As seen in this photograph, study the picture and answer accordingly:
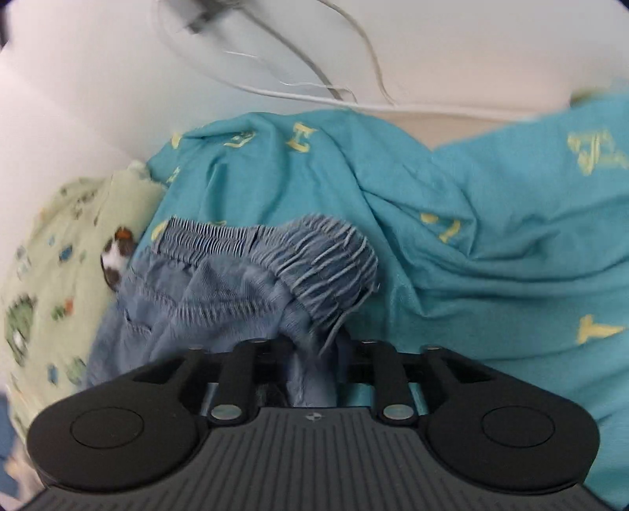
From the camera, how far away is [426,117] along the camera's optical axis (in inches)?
9.57

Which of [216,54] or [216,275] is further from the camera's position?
[216,54]

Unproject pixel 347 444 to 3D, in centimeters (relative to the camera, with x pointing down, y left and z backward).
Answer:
(3.6, -0.6, -4.7)

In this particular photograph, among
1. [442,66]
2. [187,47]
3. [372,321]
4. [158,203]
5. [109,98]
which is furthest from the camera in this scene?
[109,98]

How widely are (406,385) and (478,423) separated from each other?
0.023 m

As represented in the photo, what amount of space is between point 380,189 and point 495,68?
7.87 inches

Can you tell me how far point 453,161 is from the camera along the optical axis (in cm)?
16.3

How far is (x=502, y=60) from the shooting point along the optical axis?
0.635ft

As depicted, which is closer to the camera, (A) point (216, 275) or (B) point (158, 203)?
(A) point (216, 275)

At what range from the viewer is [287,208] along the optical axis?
26.1cm

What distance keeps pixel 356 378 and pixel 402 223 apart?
10.6 centimetres

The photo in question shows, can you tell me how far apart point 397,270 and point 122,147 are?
113.8 cm

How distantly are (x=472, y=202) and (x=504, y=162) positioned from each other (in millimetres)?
38

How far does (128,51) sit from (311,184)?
452mm

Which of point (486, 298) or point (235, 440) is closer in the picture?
point (235, 440)

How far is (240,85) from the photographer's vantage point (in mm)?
392

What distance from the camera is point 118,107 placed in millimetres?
568

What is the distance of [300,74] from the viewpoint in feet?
1.090

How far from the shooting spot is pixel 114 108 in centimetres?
58.1

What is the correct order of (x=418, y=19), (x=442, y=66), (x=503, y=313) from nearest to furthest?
(x=503, y=313), (x=418, y=19), (x=442, y=66)

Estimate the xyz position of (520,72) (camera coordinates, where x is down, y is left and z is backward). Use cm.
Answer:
(-18.2, -20.3, -19.2)

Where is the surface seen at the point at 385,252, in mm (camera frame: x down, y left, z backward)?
(-2, -41, -167)

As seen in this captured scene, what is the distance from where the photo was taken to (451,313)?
0.138 m
